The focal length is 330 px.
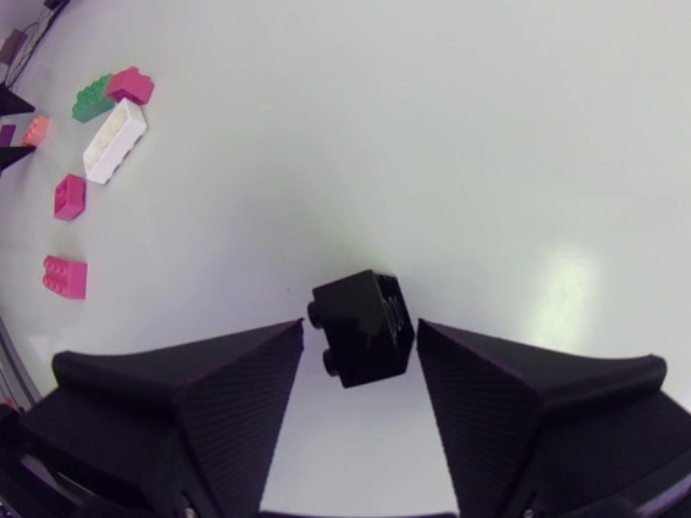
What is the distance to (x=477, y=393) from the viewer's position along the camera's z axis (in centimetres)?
7.8

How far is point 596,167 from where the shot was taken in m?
0.13

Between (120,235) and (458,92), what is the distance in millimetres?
246

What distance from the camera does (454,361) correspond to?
3.77 inches

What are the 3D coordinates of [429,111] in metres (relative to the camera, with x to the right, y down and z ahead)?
(0.043, -0.076, 0.152)

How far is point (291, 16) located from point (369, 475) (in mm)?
290

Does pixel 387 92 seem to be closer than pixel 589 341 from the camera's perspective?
No

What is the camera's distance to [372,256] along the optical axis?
15.5cm

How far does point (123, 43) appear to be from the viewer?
0.802 ft

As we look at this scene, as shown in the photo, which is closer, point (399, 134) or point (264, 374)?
point (264, 374)

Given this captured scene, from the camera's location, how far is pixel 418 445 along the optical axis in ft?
0.47

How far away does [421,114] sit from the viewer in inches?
6.05

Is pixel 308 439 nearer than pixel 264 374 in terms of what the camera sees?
No

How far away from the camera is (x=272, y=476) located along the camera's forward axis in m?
0.16

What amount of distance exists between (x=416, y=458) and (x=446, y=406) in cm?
6.3

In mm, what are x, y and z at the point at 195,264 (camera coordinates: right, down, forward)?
(-90, 4, 182)

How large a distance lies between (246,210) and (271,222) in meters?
0.02

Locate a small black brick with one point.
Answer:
(364, 330)
